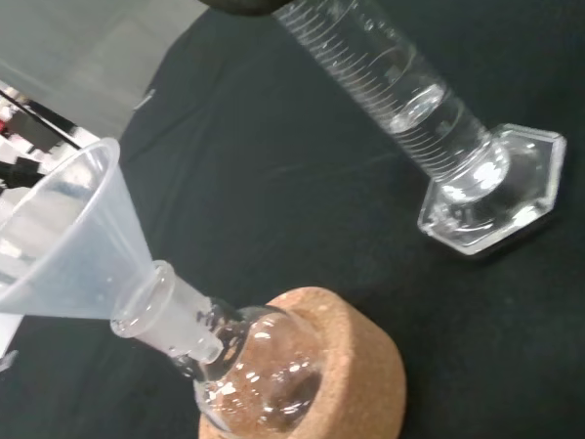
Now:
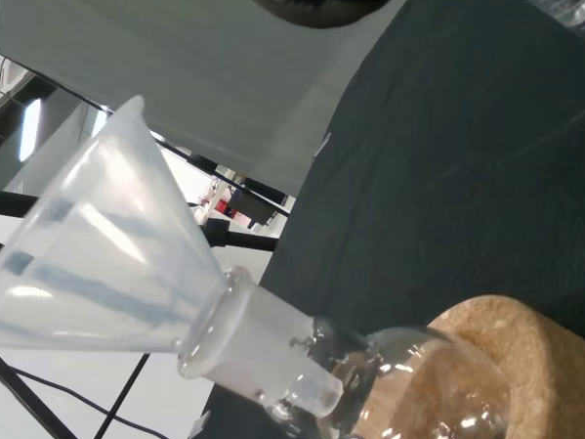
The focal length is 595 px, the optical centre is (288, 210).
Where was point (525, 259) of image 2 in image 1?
[333, 255]
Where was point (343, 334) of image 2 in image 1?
[227, 310]
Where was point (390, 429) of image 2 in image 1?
[252, 373]
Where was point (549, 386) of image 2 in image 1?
[351, 349]
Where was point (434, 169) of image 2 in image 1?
[264, 163]
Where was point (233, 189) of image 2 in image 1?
[15, 109]
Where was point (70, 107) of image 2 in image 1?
out of view
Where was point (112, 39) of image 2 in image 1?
out of view
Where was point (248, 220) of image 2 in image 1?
[28, 145]
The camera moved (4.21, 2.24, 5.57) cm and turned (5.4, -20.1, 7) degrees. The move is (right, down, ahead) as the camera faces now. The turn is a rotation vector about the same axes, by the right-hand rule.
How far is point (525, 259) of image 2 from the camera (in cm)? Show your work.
Same point in image 1: (333, 255)
Lens distortion: small
With the camera's turn undone = (333, 255) rotated by (-5.4, 20.1, -7) degrees = (570, 299)
Shift in x = 570 - 525 = 45 px
Pixels from centre = 570 - 288 = 282 px
Depth = (focal length × move right - pixels from centre × move ahead) / shift = (595 × 4.21 - 282 × 5.57) / 45 = (2504.95 - 1570.74) / 45 = 934.21 / 45 = 20.8 cm
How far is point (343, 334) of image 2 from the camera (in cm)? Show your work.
Same point in image 1: (227, 310)
Lens distortion: small
With the camera's turn undone = (227, 310) rotated by (-5.4, 20.1, -7) degrees = (457, 367)
Shift in x = 457 - 343 = 114 px
Pixels from centre = 457 - 288 = 169 px
Depth = (focal length × move right - pixels from centre × move ahead) / shift = (595 × 4.21 - 169 × 5.57) / 114 = (2504.95 - 941.33) / 114 = 1563.62 / 114 = 13.7 cm
